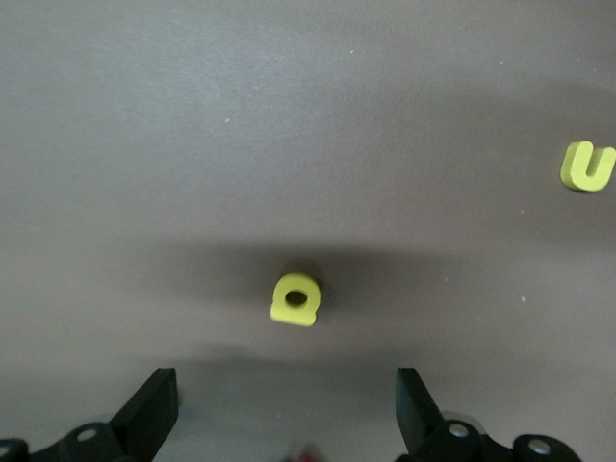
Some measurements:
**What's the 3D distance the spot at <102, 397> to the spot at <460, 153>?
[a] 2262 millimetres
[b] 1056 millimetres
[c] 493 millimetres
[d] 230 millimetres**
d

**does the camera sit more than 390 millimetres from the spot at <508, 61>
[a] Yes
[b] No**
b

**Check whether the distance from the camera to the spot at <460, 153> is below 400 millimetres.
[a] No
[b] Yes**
b

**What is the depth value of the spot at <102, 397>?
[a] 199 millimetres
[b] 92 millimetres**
a

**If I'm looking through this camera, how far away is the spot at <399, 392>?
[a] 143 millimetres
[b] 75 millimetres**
a

